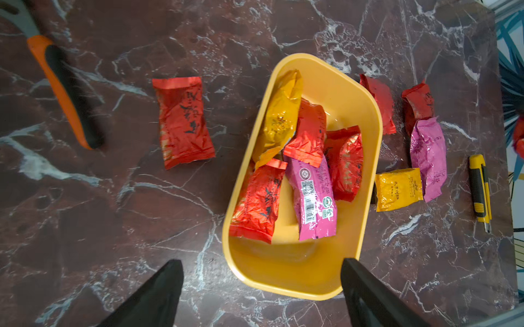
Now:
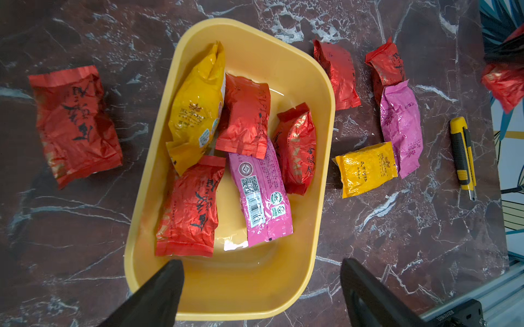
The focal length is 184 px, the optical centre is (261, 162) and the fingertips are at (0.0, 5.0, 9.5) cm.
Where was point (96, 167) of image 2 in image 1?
[194, 156]
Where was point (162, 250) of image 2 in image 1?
[233, 232]
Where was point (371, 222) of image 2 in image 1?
[395, 238]
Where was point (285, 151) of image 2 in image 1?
[336, 163]
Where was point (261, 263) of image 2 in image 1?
[302, 259]
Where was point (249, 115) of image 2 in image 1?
[312, 130]
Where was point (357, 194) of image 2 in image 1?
[388, 210]
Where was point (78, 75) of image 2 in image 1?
[187, 83]
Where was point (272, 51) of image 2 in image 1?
[334, 81]
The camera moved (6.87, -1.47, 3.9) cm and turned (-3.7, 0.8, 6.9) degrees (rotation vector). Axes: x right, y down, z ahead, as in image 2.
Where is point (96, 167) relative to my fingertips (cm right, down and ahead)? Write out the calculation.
Match in image 1: (194, 156)
Lens distortion: small
Corrected for the turn = (194, 156) rotated by (3.7, -0.8, -6.9) degrees = (190, 152)
Parallax in x = 190 − 96 = 94 px
Pixels from centre = 190 − 261 = -71 px
Depth = (focal length × move right − pixels from centre × move ahead) ÷ parallax = (184 × 6.87 − (-71) × 3.9) ÷ 94 = (1264.08 − (-276.9)) ÷ 94 = 1540.98 ÷ 94 = 16.4 cm
Right of the camera = (x − centre x) × depth ÷ focal length = (96 − 261) × 16.4 ÷ 184 = -14.7 cm
Down from the camera = (y − centre y) × depth ÷ focal length = (167 − 162) × 16.4 ÷ 184 = 0.4 cm
Offset = (right, down, depth) − fingertips = (-14.7, 0.4, 16.4) − (0.0, 5.0, 9.5) = (-14.7, -4.6, 6.9) cm
Between the fingers? no
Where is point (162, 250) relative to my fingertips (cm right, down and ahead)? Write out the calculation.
Match in image 1: (233, 232)
Lens distortion: small
Corrected for the turn = (233, 232) rotated by (3.7, -0.8, -6.9) degrees = (239, 222)
Parallax in x = 239 − 162 = 77 px
Pixels from centre = 239 − 261 = -22 px
Depth = (focal length × move right − pixels from centre × move ahead) ÷ parallax = (184 × 6.87 − (-22) × 3.9) ÷ 77 = (1264.08 − (-85.8)) ÷ 77 = 1349.88 ÷ 77 = 17.5 cm
Right of the camera ≈ -9.4 cm
Down from the camera ≈ 7.9 cm
Offset = (right, down, depth) − fingertips = (-9.4, 7.9, 17.5) − (0.0, 5.0, 9.5) = (-9.4, 2.9, 8.0) cm
Between the fingers? no
